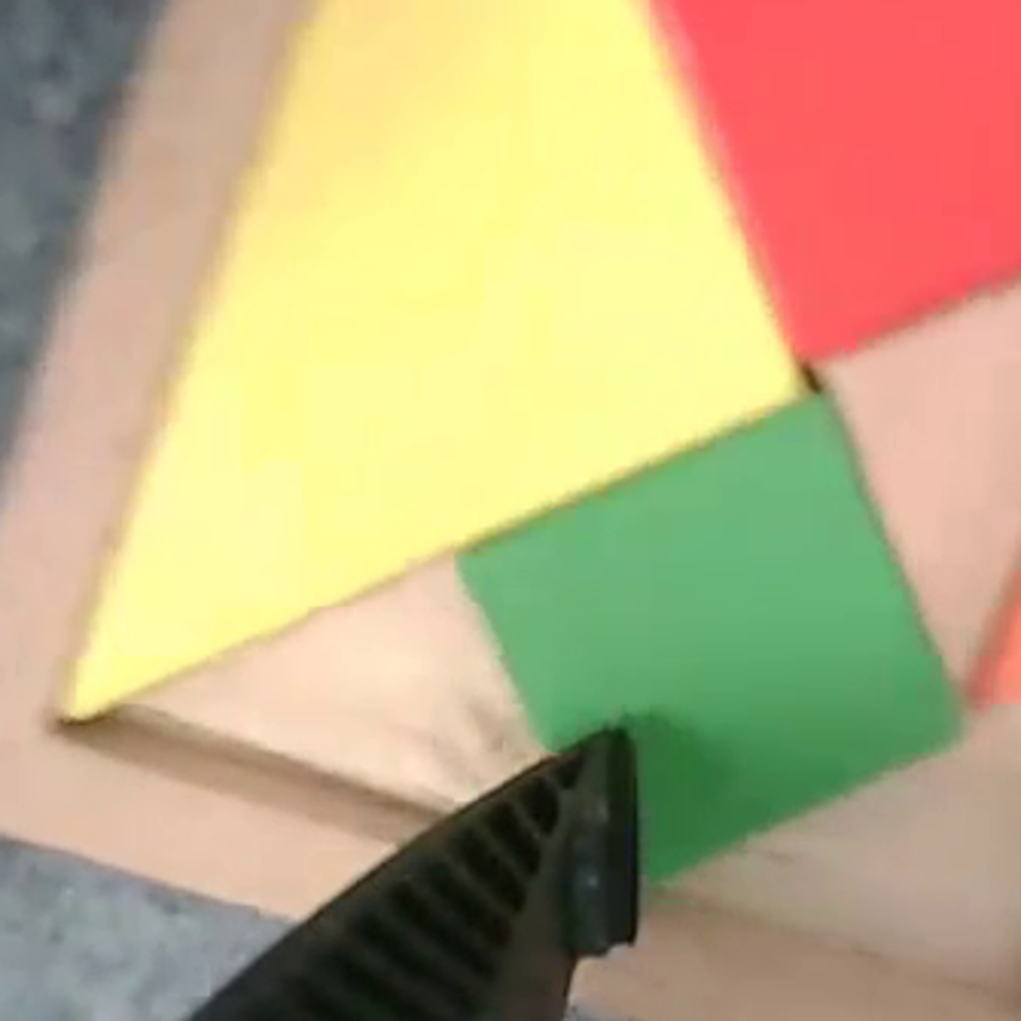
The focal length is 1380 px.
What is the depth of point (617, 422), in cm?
13.2
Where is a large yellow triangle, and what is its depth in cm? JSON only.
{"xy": [458, 284], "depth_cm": 12.8}
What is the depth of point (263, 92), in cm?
12.4
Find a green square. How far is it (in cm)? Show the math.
Pixel: (714, 632)
Edges: (534, 730), (897, 565)
Apparent span = sqrt((897 - 534)**2 + (730 - 565)**2) = 399 px
True span ~ 3.9 cm
Distance = focal length * true span / apparent span = 1380 * 3.9 / 399 = 13.5 cm
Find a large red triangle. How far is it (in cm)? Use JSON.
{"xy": [1004, 41], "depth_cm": 13.1}
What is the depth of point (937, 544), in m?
0.139
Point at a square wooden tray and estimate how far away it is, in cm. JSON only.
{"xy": [144, 284], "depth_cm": 12.4}
